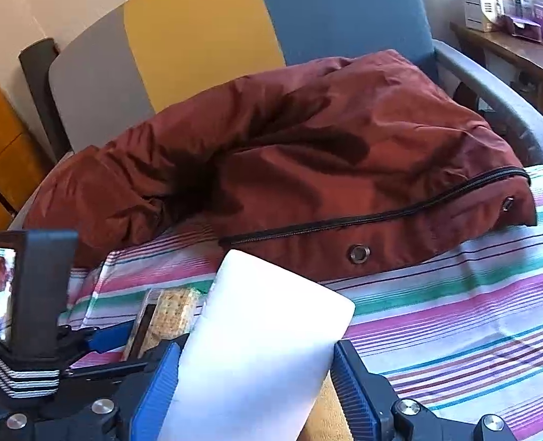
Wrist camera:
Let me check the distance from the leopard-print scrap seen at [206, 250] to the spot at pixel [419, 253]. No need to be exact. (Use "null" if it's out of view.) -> null
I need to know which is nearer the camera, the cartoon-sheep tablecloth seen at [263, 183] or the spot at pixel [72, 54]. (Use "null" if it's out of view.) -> null
